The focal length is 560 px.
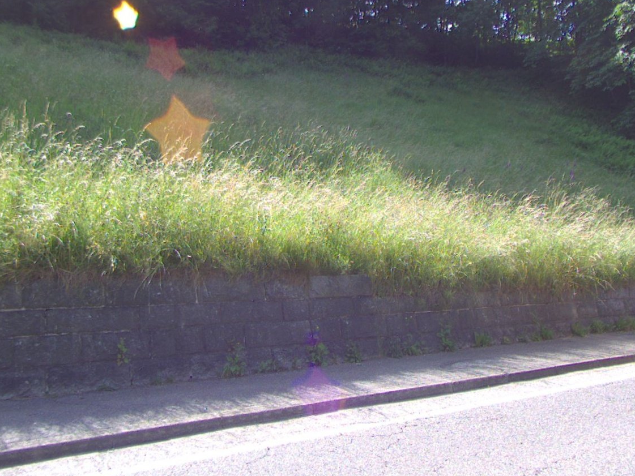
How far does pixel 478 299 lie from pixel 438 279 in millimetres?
971

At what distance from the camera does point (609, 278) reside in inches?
471

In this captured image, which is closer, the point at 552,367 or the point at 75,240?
the point at 75,240

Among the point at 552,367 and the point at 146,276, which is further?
the point at 552,367

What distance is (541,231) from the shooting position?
431 inches

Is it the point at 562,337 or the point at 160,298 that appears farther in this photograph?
the point at 562,337

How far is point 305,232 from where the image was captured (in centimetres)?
806

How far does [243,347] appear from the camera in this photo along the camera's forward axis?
689 centimetres

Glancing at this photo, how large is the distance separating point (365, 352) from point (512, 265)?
362 cm

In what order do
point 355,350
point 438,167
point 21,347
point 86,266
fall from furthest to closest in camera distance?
point 438,167
point 355,350
point 86,266
point 21,347

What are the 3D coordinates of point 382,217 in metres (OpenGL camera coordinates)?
(1.00, 0.31, -8.93)

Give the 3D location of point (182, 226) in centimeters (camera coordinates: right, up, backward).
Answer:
(-174, 14, -704)

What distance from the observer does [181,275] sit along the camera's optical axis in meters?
6.68

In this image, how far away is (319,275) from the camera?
780 cm

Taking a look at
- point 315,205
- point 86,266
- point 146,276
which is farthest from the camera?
point 315,205

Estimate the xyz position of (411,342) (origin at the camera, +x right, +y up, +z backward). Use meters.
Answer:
(1.39, -1.50, -8.40)

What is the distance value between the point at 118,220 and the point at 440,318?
5203 millimetres

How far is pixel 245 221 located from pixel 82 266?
239 centimetres

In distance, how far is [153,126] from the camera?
14467mm

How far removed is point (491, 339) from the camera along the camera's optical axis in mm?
9498

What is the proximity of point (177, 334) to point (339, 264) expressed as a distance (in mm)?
2706

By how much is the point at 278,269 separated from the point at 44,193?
3050mm

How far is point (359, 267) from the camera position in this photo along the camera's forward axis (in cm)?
849
